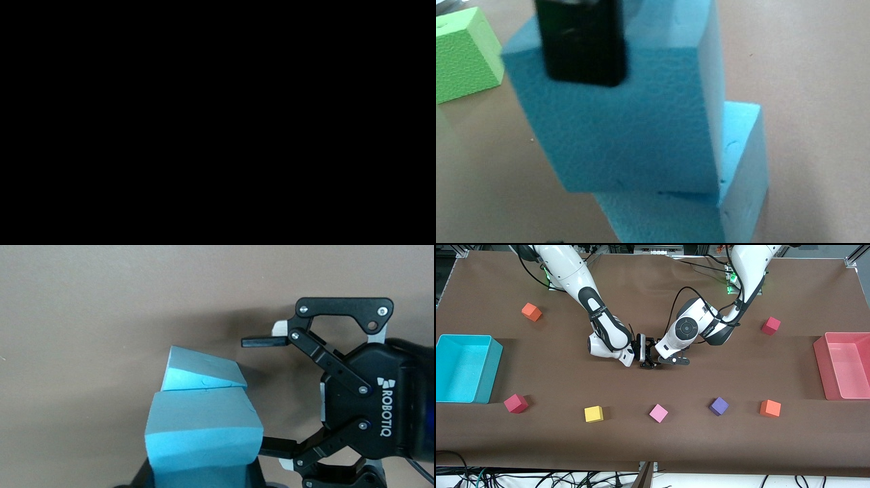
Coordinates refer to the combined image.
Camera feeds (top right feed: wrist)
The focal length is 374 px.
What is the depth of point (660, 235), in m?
0.16
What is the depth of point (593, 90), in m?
0.10
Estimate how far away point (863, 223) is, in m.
0.18
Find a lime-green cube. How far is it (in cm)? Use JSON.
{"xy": [446, 53], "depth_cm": 31.9}
